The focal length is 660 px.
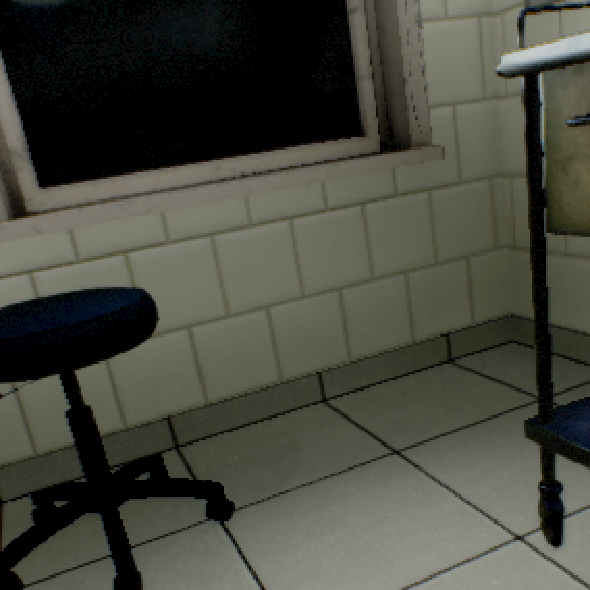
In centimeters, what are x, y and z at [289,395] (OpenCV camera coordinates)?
(-1, 34, 213)

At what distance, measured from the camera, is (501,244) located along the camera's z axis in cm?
238

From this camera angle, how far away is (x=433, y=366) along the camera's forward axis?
232 centimetres

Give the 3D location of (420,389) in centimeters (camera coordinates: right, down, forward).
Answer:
(42, 32, 214)

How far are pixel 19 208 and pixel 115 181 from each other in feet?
0.87

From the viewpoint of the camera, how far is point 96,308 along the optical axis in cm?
134

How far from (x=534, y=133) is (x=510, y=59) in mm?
118

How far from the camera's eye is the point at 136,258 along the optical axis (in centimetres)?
192

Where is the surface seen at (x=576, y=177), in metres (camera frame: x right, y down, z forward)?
(0.43, -0.17, 1.01)

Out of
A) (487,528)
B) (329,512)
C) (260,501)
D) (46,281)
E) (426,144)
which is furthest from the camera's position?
(426,144)

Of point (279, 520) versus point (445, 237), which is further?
point (445, 237)

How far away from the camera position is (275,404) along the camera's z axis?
83.4 inches

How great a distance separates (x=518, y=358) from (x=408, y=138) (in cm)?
83

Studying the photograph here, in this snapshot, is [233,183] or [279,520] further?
[233,183]

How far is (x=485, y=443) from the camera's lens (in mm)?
1698

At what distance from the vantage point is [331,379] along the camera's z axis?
7.15 feet

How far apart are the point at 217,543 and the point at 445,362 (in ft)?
3.86

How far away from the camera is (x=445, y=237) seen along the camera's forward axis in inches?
90.1

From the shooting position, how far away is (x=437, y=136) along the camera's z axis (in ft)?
7.29

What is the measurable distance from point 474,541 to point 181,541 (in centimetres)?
67

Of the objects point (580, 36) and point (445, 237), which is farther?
point (445, 237)

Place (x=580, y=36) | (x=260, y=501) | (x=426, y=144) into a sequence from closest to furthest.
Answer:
(x=580, y=36) < (x=260, y=501) < (x=426, y=144)

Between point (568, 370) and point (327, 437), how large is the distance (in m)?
0.82
